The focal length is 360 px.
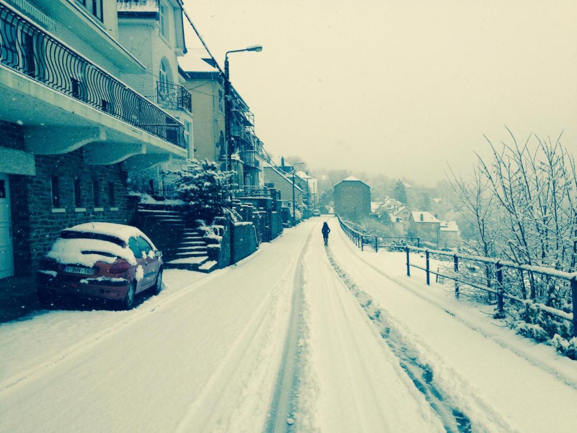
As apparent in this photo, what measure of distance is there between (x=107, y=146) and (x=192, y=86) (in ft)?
71.0

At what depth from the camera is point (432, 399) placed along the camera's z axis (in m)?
3.76

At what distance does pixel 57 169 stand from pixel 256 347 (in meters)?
8.15

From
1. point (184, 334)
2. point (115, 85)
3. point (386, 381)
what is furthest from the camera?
point (115, 85)

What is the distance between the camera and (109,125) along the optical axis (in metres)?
9.27

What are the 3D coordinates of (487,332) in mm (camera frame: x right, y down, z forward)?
(3191, 1849, 5707)

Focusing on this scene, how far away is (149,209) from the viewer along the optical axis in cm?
1600

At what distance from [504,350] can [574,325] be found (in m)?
0.96

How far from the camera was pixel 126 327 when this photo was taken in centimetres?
647

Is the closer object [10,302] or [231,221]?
[10,302]

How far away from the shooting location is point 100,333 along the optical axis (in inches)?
234

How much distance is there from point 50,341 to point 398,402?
16.8 feet

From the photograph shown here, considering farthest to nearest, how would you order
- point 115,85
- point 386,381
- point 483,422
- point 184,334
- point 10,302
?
point 115,85 > point 10,302 > point 184,334 > point 386,381 > point 483,422

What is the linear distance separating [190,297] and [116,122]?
5.10 metres

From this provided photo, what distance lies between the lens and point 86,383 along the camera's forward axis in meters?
4.20

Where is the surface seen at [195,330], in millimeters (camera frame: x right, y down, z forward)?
(-1622, 2000, 6246)

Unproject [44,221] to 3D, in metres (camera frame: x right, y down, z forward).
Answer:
(-6.43, 0.12, 9.42)

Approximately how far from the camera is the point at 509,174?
6738 millimetres

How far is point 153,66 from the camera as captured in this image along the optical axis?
18.2m

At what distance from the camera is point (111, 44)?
42.2ft

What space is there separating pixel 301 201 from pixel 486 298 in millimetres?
69379

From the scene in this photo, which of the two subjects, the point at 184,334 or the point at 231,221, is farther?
the point at 231,221

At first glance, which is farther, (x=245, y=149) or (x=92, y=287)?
(x=245, y=149)
